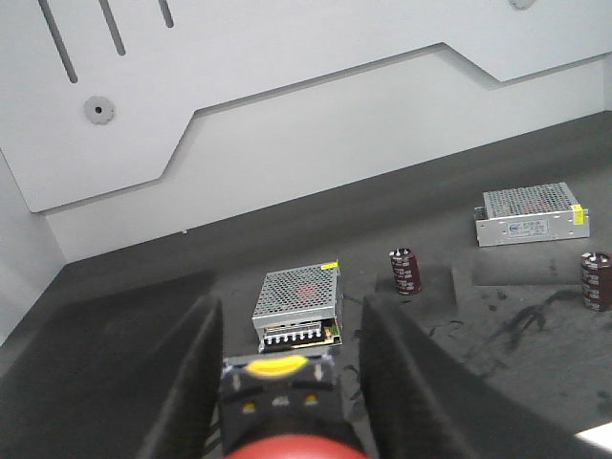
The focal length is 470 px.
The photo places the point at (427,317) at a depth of 524 mm.
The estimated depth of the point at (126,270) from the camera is 888 mm.
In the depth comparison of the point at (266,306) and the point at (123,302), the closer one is the point at (266,306).
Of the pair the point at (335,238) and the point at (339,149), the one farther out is the point at (339,149).
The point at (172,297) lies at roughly 730 mm from the camera.
